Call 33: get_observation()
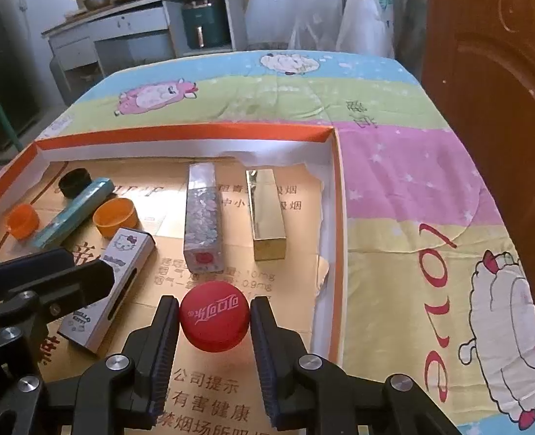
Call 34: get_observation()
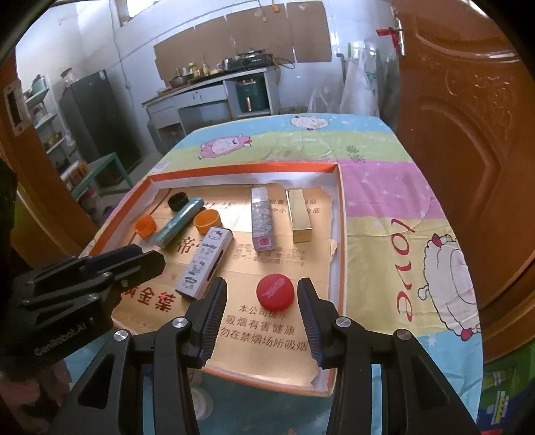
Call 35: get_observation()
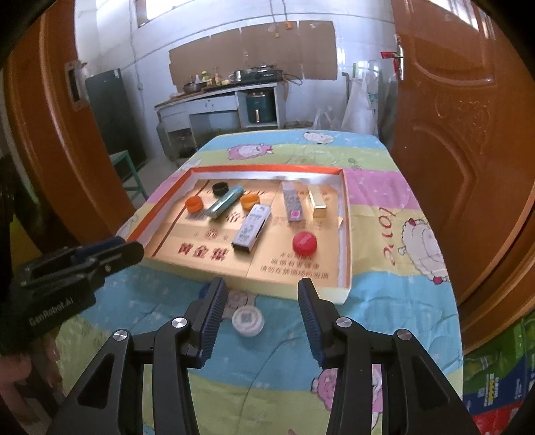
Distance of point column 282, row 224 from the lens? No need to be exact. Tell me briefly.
Estimated at 282 mm.
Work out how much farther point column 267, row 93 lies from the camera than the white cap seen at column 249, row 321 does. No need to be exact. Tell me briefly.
Looks like 1275 mm.
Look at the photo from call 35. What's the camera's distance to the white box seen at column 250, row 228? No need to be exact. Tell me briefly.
That's 268 mm.
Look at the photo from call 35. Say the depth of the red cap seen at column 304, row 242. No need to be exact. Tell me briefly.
Maybe 241 mm.
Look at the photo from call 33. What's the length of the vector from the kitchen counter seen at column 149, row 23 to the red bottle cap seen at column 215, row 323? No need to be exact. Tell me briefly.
My estimate is 1671 mm.
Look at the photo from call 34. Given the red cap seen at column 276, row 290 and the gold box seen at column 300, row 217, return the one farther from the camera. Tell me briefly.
The gold box, it's more distant.
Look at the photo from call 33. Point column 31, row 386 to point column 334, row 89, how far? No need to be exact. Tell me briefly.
About 376 mm apart.
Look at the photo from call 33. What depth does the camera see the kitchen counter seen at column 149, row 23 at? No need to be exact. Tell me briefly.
The kitchen counter seen at column 149, row 23 sits about 1266 mm away.
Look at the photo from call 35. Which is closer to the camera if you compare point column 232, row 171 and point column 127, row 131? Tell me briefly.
Closer: point column 232, row 171
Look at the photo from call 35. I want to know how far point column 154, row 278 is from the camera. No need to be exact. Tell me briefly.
Estimated at 245 mm.
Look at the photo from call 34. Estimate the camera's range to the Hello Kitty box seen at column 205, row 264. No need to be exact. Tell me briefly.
Roughly 182 mm.
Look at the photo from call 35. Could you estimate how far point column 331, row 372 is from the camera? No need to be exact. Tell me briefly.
That's 145 mm.
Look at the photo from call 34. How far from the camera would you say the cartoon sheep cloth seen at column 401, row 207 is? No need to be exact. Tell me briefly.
I'd say 205 mm.
